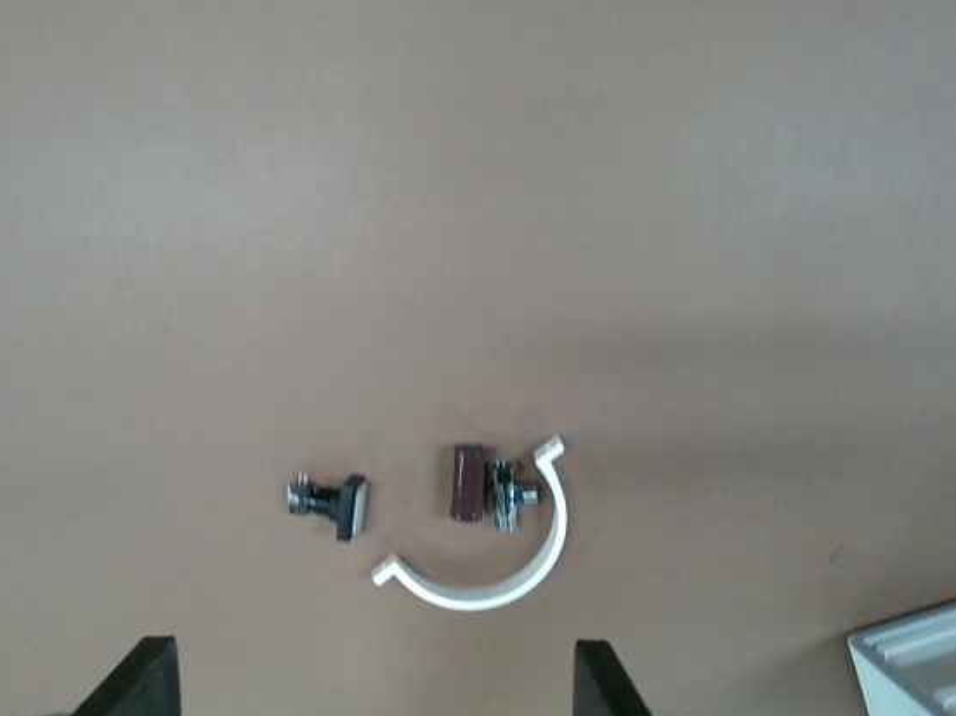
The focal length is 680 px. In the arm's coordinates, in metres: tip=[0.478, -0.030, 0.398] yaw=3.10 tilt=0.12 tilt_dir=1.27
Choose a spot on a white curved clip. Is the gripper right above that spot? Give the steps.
White curved clip: at (469, 598)
Going straight down, the gripper lands at: (420, 399)
Offset right in the picture: about 0.039 m
Offset up in the picture: about -0.175 m
Picture right, in the arm's axes = (cos(yaw), sin(yaw)) = (cos(3.10), sin(3.10)) = (-0.999, 0.042)
Picture up, in the arm's axes = (-sin(yaw), cos(yaw)) = (-0.042, -0.999)
Move = offset right * picture right + offset up * picture up = 0.039 * (-0.999, 0.042) + (-0.175) * (-0.042, -0.999) = (-0.032, 0.176) m
New position = tip + move = (0.478, -0.030) + (-0.032, 0.176) = (0.446, 0.146) m
Distance to move = sqrt((-0.032)^2 + 0.176^2) = 0.179 m
Lined up (within 0.02 m)? 0.179 >= 0.02, so no
